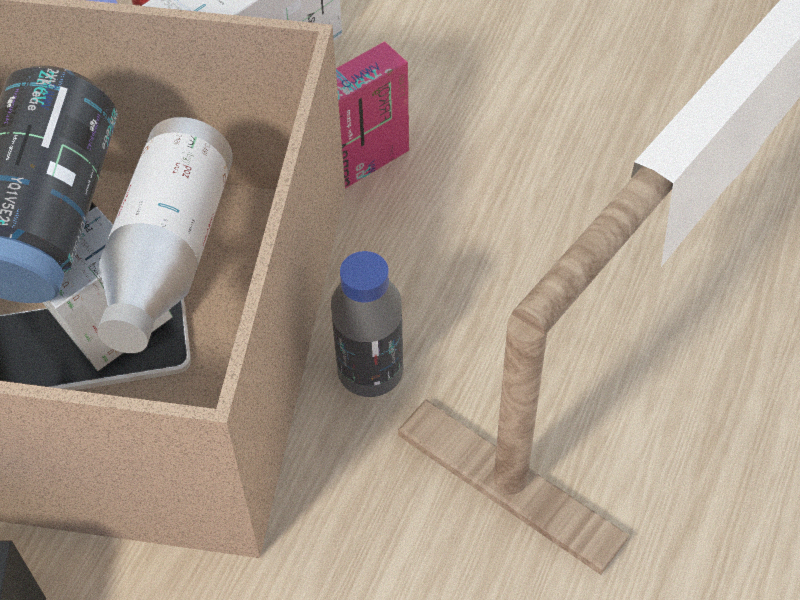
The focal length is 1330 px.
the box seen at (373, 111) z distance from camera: 96.1 centimetres
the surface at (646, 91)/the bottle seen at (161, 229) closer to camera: the bottle seen at (161, 229)
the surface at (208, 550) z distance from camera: 83.6 centimetres
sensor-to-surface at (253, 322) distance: 73.1 centimetres
